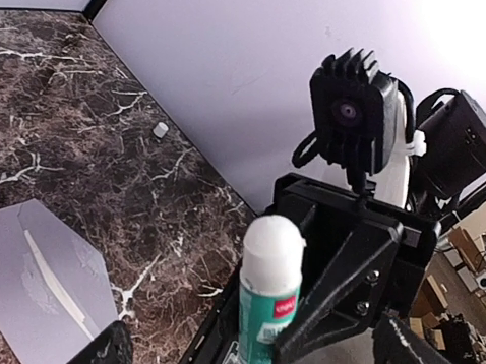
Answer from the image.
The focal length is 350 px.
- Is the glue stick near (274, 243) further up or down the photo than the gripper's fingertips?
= up
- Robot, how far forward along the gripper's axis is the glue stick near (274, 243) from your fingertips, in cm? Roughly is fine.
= 3
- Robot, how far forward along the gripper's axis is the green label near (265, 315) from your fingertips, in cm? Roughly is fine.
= 2
